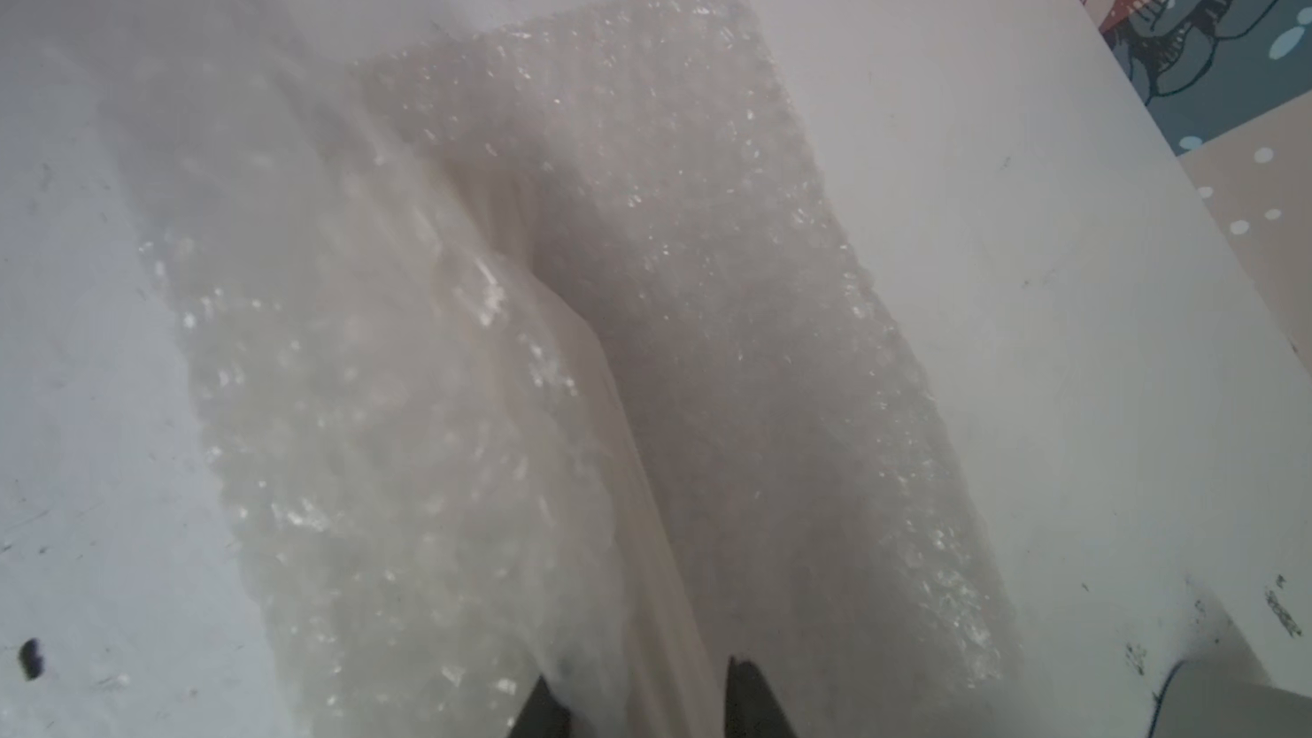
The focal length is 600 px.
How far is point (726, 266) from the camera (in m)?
0.204
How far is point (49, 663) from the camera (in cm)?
12.0
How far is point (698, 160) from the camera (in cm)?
20.8
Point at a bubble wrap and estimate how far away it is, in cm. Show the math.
Position in the image: (612, 115)
Opposite edges: (541, 19), (954, 694)
Apparent size = √((954 − 541)² + (694 − 19)²) = 791 px
Physical size ≈ 25.6 cm
Distance = focal length × physical size / apparent size = 600 × 25.6 / 791 = 19.4 cm
